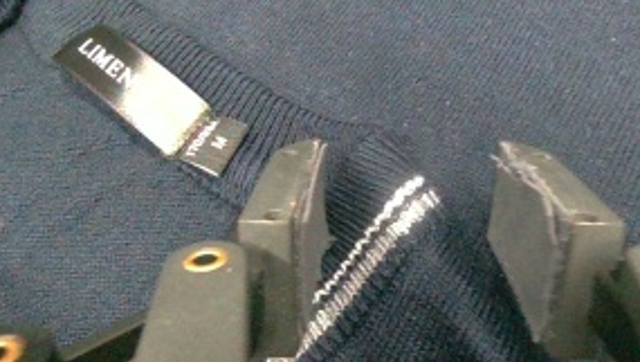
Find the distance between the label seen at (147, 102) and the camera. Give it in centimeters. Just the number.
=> 11.2
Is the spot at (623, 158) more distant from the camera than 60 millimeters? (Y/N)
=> Y
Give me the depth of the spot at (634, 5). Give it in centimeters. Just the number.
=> 10.5
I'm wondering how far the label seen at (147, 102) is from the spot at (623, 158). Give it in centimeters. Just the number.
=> 10.1
